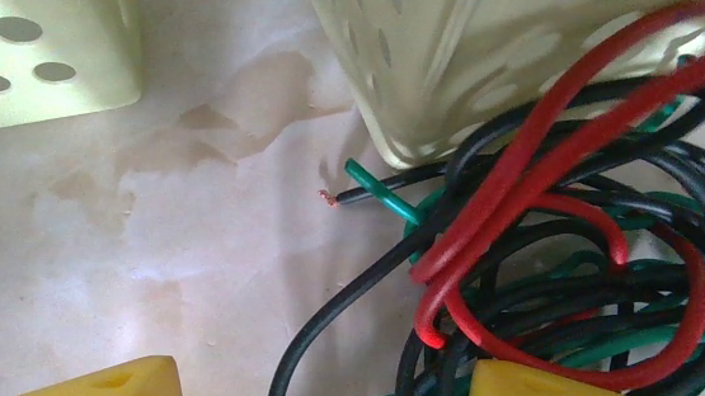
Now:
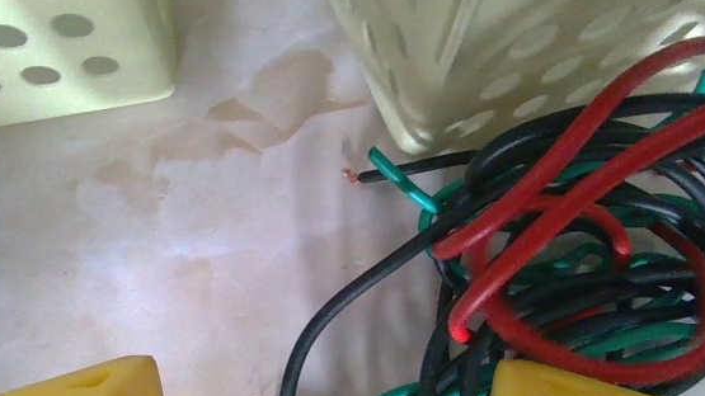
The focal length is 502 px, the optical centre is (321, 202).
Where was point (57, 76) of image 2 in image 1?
[6, 84]
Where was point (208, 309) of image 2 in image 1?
[178, 336]
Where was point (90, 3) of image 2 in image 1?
[35, 5]
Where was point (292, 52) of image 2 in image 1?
[269, 53]
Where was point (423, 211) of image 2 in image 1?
[407, 224]
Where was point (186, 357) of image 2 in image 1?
hidden
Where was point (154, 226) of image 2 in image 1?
[119, 245]
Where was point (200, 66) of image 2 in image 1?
[169, 69]
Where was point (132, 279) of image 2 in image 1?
[95, 305]
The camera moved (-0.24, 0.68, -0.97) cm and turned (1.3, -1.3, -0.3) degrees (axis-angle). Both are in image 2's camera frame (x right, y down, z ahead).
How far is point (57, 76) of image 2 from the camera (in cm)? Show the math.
In image 1: (6, 84)
Lens distortion: small
Without the rotation = (6, 84) rotated by (-1.3, 1.3, 0.3) degrees = (24, 96)
Shift in x = 24 − 57 = -33 px
Pixels from centre = 24 − 321 = -297 px
Depth = (focal length × move right − pixels from centre × move ahead) / shift = (502 × (-0.24) − (-297) × (-0.97)) / (-33) = (-120.48 − 288.09) / (-33) = -408.57 / (-33) = 12.4 cm
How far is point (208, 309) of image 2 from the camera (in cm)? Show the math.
In image 1: (178, 336)
Lens distortion: small
Without the rotation = (178, 336) rotated by (-1.3, 1.3, 0.3) degrees = (189, 347)
Shift in y = 347 − 309 = 38 px
Pixels from centre = 347 − 202 = 145 px
Depth = (focal length × move down − pixels from centre × move ahead) / shift = (502 × 0.68 − 145 × (-0.97)) / 38 = (341.36 − (-140.65)) / 38 = 482.01 / 38 = 12.7 cm
